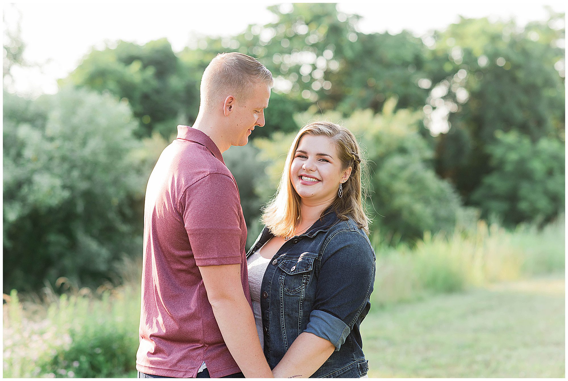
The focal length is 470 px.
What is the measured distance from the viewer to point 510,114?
64.5ft

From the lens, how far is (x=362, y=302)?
1.89 meters

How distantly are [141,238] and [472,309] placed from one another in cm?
683

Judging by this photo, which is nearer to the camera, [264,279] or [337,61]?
[264,279]

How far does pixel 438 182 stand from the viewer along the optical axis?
13.0 meters

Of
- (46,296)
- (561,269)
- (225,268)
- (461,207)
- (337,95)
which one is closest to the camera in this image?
(225,268)

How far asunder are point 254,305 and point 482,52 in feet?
63.8

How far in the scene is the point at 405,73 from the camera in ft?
55.6

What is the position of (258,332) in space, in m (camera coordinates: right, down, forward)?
(-0.11, 0.62, 2.05)

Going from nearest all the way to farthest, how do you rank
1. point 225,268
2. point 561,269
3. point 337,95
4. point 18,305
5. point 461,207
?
point 225,268 < point 18,305 < point 561,269 < point 461,207 < point 337,95

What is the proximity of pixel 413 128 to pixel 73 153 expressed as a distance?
28.6ft

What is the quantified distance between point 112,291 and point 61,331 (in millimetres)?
3344

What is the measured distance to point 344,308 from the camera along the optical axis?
1850mm

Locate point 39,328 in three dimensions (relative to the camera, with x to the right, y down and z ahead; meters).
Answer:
(-2.56, 1.44, 4.93)

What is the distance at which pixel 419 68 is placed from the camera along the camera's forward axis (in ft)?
59.8

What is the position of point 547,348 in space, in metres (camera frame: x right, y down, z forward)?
(3.33, 1.99, 5.96)

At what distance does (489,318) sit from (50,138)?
27.7 ft

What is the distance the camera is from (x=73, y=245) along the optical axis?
31.5 feet

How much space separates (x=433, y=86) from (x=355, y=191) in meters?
18.2

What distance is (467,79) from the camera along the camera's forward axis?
19859 millimetres

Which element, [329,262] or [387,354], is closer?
[329,262]

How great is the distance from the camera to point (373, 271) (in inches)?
76.0
